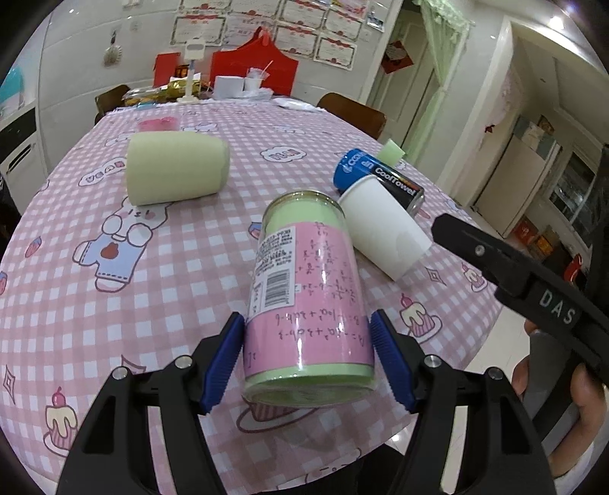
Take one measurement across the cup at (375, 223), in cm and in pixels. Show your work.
Real span ~ 8.9 cm
Endpoints: (346, 190), (412, 265)
Span in pixels = sqrt((412 - 346)**2 + (265 - 190)**2) = 100 px
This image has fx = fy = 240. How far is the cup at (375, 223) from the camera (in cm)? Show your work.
Distance from the camera = focal length * real span / span in pixels = 240 * 8.9 / 100 = 21.4 cm
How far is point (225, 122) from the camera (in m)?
0.461
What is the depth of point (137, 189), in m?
0.173
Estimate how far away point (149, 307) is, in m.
0.140
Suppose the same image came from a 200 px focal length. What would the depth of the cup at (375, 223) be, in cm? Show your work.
Distance from the camera = focal length * real span / span in pixels = 200 * 8.9 / 100 = 17.8 cm
